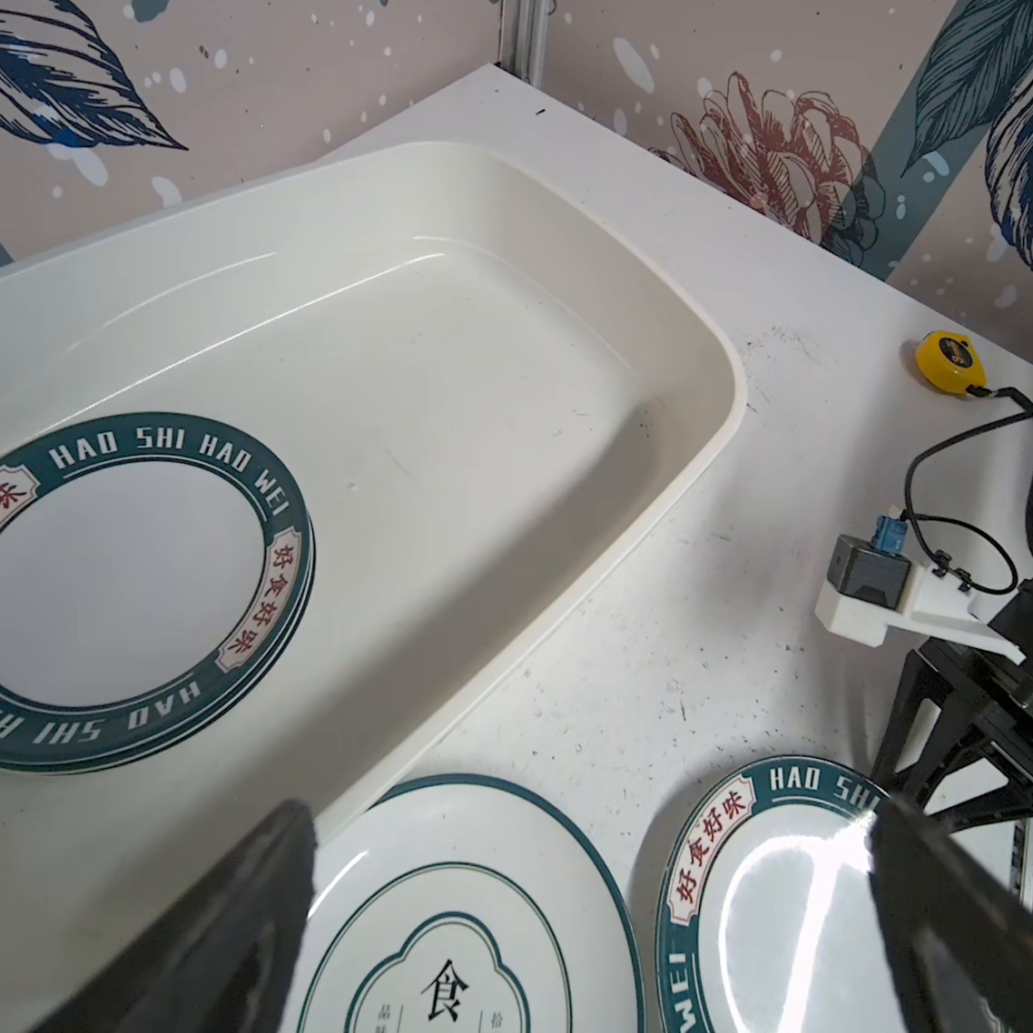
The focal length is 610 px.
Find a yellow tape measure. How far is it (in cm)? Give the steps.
Position in the image: (949, 361)
Edges: (937, 331), (961, 395)
Apparent size = √((961 − 937)² + (395 − 331)²) = 68 px
Actual size ≈ 6.0 cm
Depth = focal length × actual size / apparent size = 610 × 6.0 / 68 = 53.8 cm
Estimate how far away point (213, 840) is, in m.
0.288
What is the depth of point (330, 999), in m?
0.265
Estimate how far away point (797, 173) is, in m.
0.683
